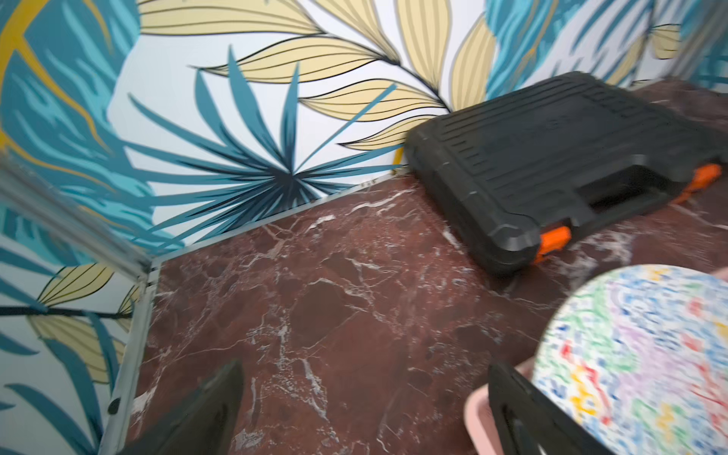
**Question:** lateral delta fingertips to the speckled plate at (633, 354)
I need it in cm. No need to be exact.
**Answer:** 22 right

**Question:** Tell me whether the jaws would still fall short of the speckled plate once pushed 4 cm along their axis.
**Answer:** Yes.

